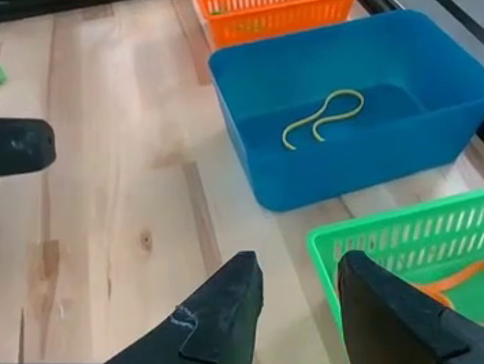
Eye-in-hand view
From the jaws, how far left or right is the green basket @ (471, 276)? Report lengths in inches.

right by 4.7 in

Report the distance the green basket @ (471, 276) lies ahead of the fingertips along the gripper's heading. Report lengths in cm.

approx. 14.7 cm

